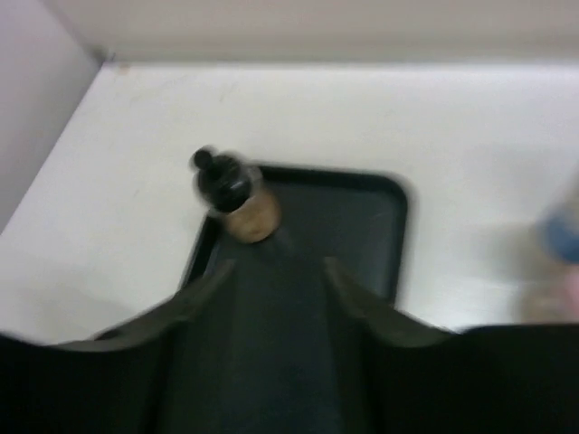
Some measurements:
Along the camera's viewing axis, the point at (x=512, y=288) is 0.338 m out.
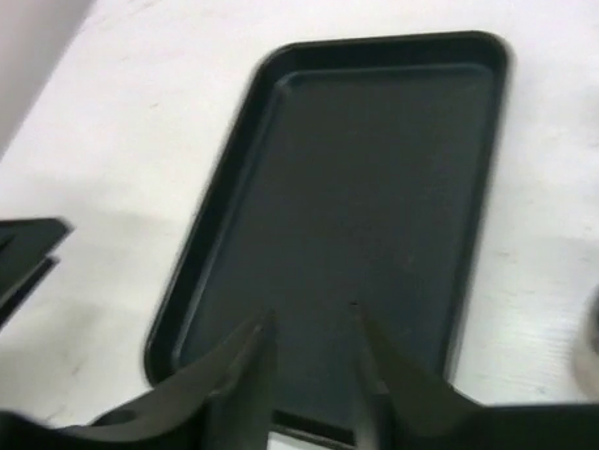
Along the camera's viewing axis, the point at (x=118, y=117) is 0.608 m out.
